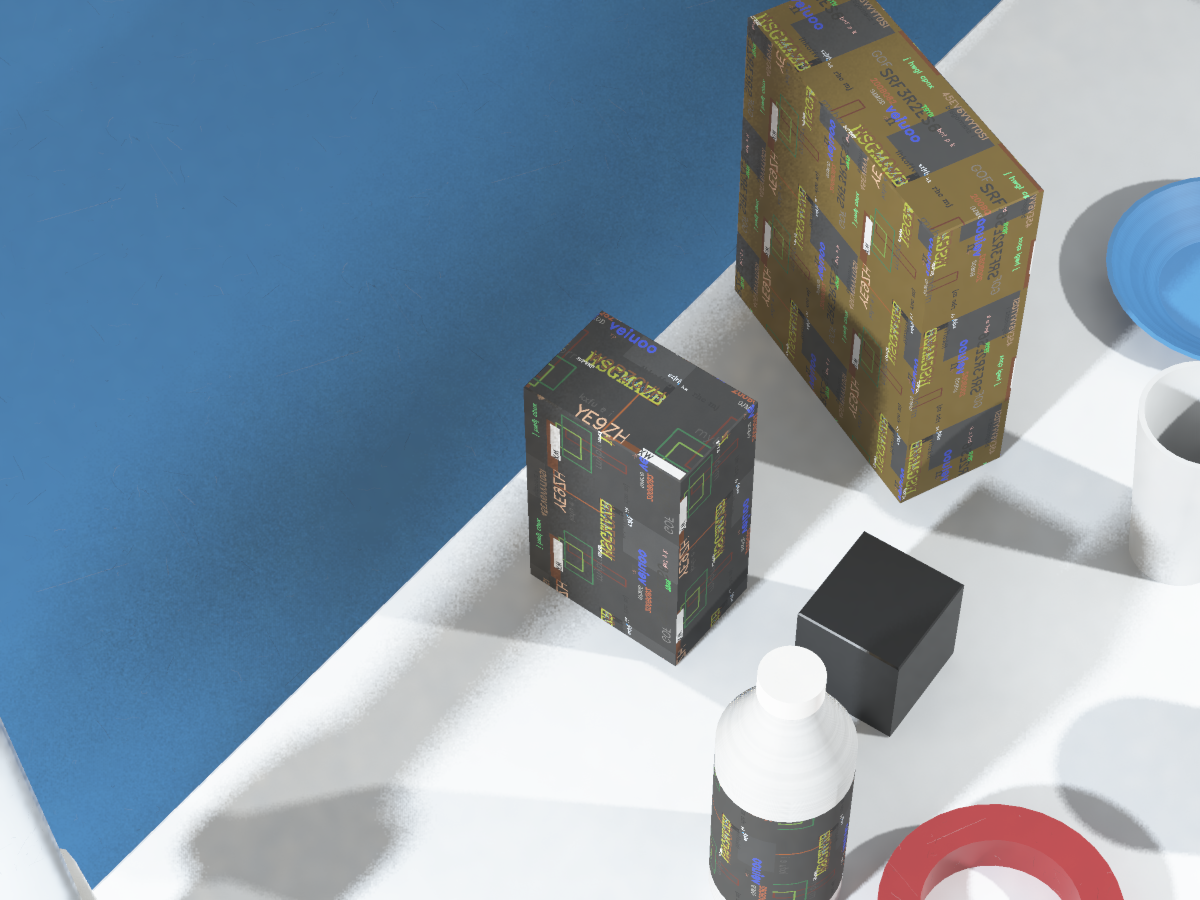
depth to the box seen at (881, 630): 4.7 ft
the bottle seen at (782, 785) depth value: 4.3 ft
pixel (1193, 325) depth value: 5.3 ft
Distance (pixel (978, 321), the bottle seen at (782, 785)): 0.9 ft
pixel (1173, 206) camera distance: 5.5 ft
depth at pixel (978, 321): 4.8 ft
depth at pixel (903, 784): 4.8 ft
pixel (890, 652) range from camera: 4.7 ft
